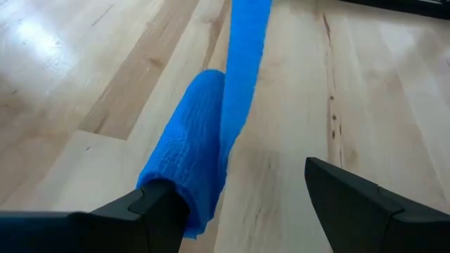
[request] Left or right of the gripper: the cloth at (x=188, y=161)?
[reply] left
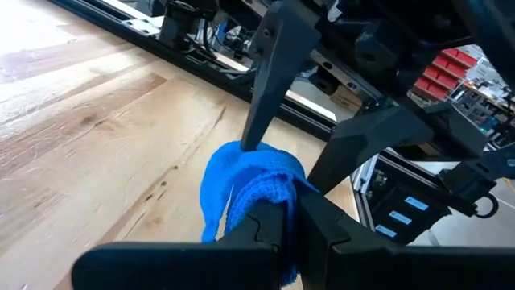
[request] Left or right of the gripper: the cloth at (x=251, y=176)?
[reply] left
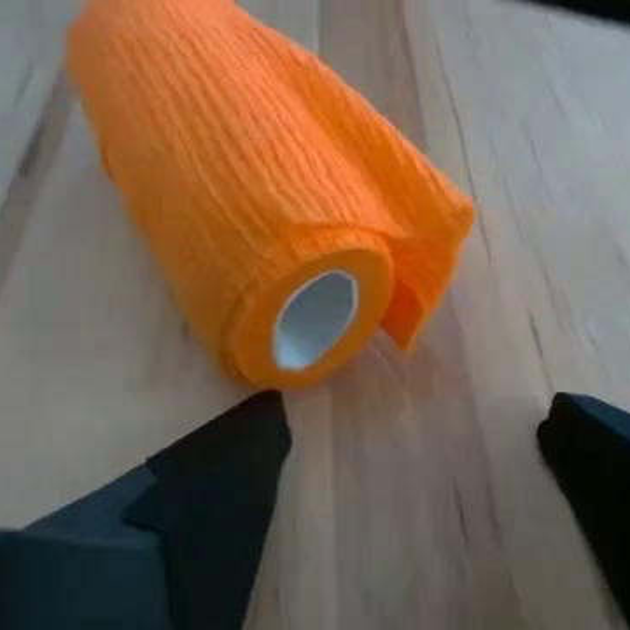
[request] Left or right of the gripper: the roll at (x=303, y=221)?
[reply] left
